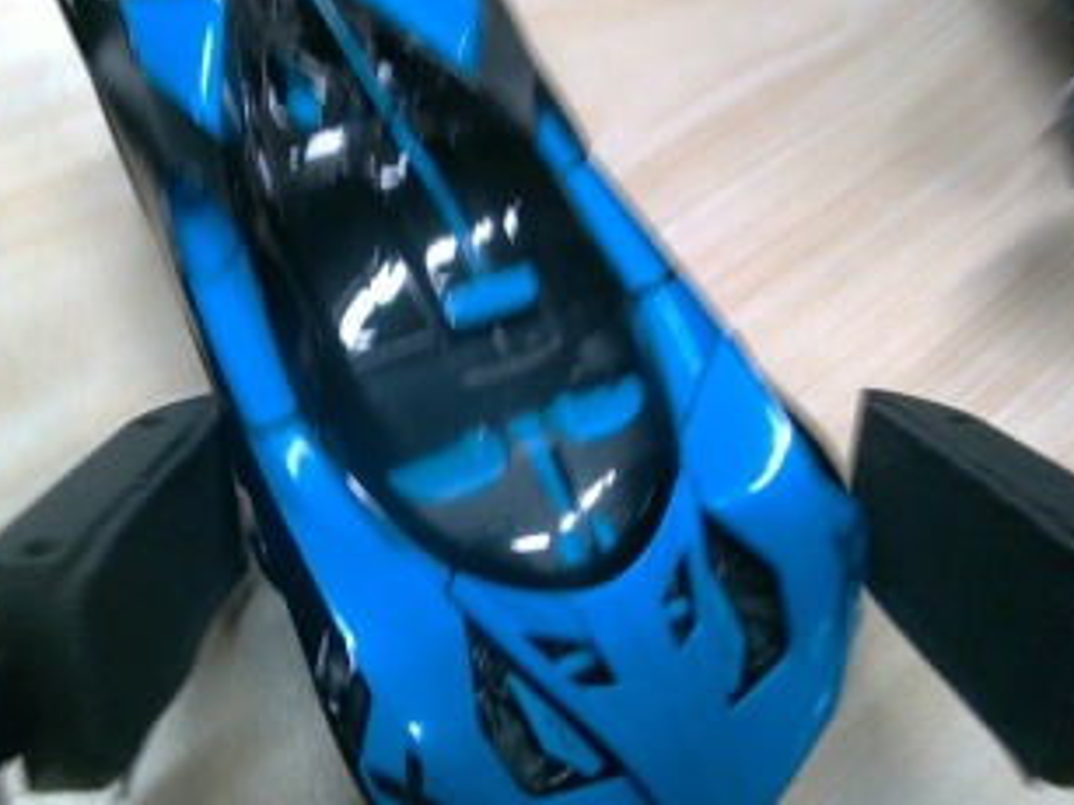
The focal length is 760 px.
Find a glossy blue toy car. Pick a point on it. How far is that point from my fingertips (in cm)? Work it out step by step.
Where the fingertips would meet: pixel (534, 435), depth ≈ 11.4 cm
Glossy blue toy car: pixel (557, 547), depth ≈ 7.7 cm
Ahead = object depth − fingertip depth = 7.7 − 11.4 = -3.7 cm
Right of the fingertips ≈ -0.1 cm
Down from the fingertips ≈ 0.9 cm
Total distance = √(ahead² + right² + down²) = √((-3.7)² + (-0.1)² + 0.9²) = 3.8 cm
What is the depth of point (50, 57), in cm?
14.5
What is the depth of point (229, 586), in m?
0.090
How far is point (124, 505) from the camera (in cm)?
6.8
